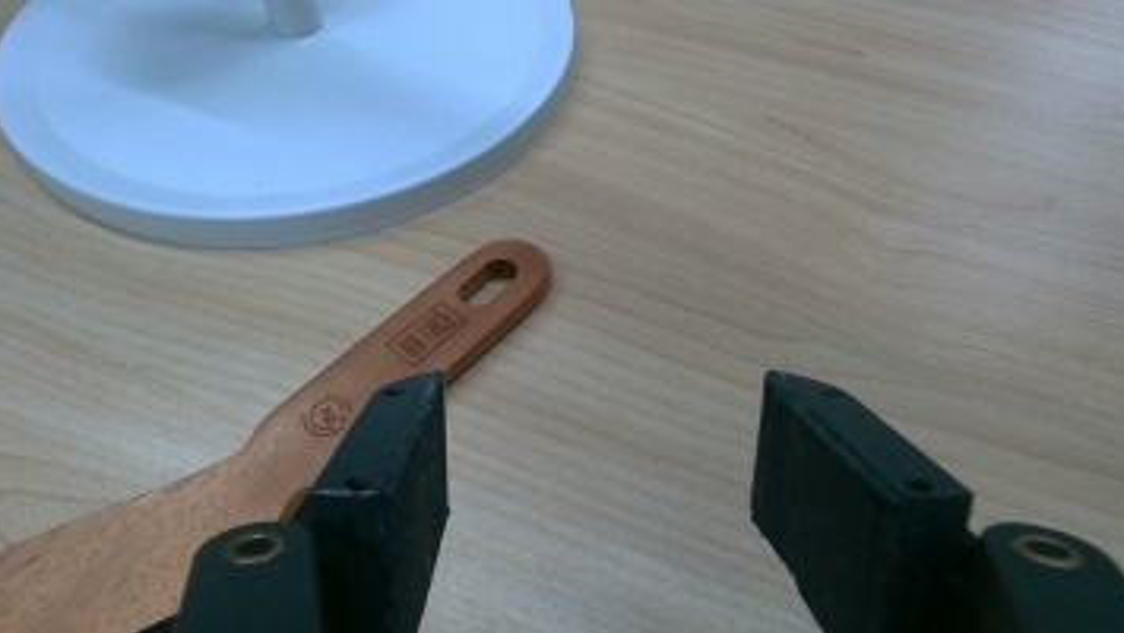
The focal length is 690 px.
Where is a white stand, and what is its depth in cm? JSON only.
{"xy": [226, 131], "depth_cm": 22.3}
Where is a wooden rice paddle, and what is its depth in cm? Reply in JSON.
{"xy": [83, 583], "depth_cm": 14.5}
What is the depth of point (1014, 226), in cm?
22.0
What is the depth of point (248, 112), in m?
0.228
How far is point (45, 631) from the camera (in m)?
0.140
